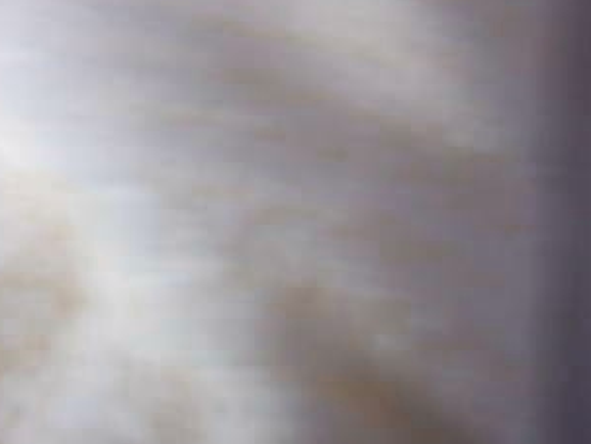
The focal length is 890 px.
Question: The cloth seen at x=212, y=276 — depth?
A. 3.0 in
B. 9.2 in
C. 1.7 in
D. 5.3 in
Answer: D. 5.3 in

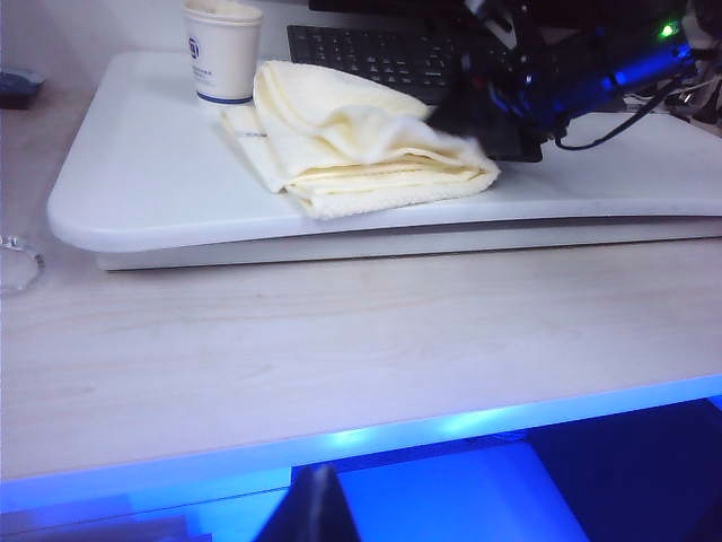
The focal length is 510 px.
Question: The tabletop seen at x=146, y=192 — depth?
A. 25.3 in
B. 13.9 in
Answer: B. 13.9 in

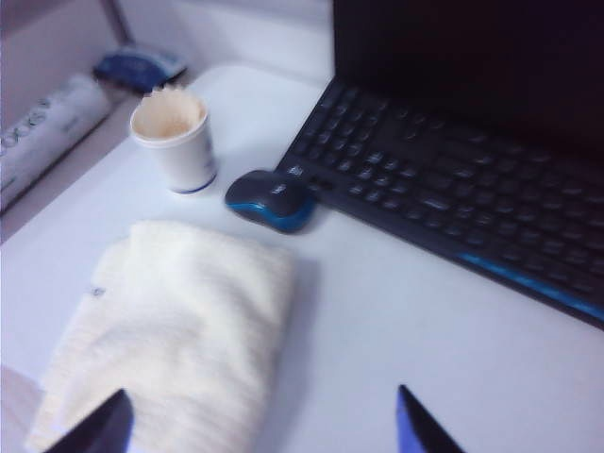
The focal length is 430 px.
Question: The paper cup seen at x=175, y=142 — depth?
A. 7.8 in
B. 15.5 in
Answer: B. 15.5 in

